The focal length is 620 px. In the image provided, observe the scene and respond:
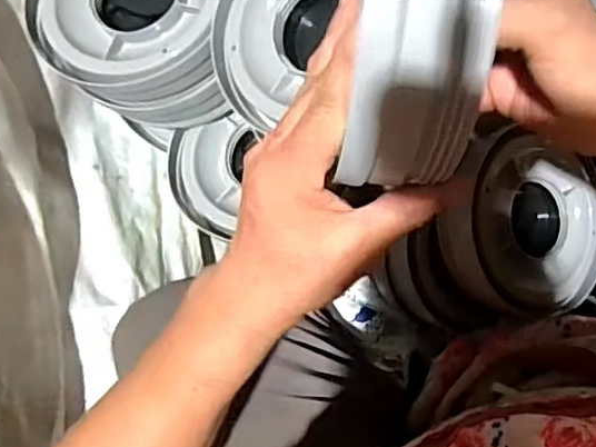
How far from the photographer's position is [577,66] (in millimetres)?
230

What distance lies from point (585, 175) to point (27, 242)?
0.462 meters

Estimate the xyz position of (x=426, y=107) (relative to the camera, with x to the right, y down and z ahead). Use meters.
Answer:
(0.049, -0.044, 0.227)

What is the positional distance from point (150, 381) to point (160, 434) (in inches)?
0.97

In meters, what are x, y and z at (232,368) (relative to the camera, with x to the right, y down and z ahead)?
(-0.025, 0.068, 0.314)

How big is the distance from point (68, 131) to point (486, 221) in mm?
404

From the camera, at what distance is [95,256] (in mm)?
623

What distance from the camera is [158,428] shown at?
0.323m

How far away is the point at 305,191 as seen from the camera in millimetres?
271

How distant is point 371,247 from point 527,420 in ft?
0.361

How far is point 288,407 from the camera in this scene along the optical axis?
17.98 inches

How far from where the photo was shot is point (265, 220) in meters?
0.278

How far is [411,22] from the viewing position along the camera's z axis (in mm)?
210

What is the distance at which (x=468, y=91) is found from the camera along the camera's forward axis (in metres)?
0.222

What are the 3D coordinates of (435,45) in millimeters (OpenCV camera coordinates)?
(50, -64, 214)

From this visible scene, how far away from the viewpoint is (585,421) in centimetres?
25.3
